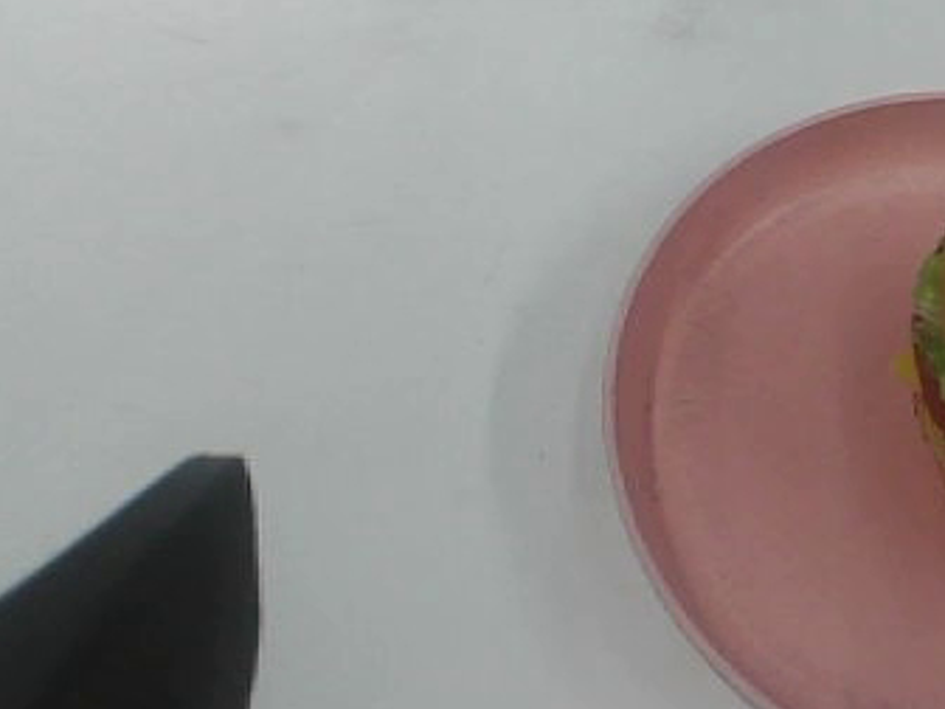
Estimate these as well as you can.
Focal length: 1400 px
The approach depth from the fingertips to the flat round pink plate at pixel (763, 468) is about twenty-four centimetres.
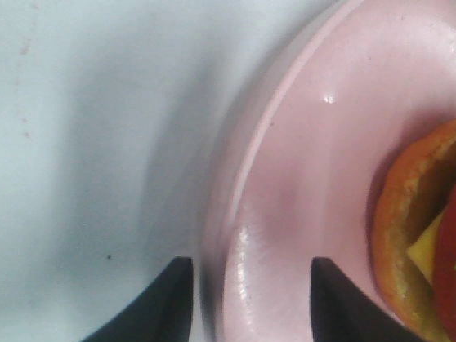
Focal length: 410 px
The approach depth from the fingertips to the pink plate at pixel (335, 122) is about six centimetres.
